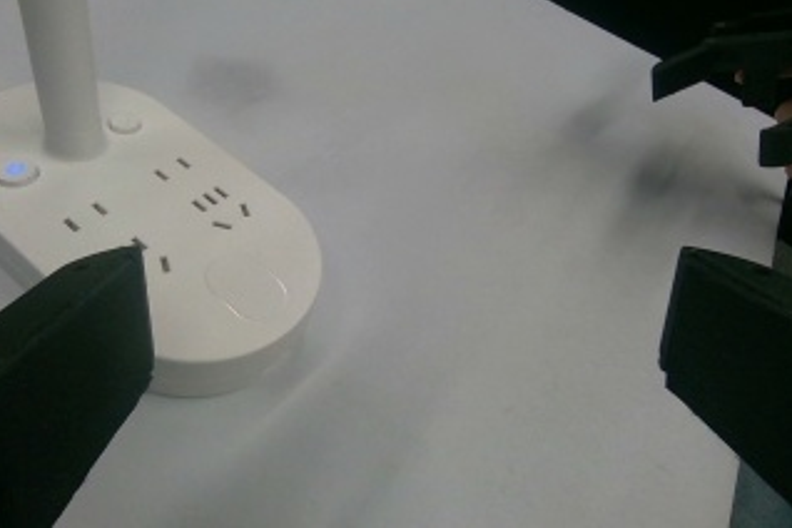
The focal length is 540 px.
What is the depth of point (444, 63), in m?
0.428
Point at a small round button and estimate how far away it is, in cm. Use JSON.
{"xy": [16, 173], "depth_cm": 21.8}
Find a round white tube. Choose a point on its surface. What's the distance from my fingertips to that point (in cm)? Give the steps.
Where the fingertips would meet: pixel (402, 265), depth ≈ 11.4 cm
Round white tube: pixel (70, 100), depth ≈ 21.0 cm
Forward = object depth - fingertip depth = 21.0 - 11.4 = 9.6 cm
Right of the fingertips ≈ -12.1 cm
Down from the fingertips ≈ -5.8 cm
Distance = sqrt(forward^2 + right^2 + down^2) = sqrt(9.6^2 + (-12.1)^2 + (-5.8)^2) = 16.5 cm
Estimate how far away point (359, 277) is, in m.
0.270
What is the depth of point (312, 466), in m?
0.205
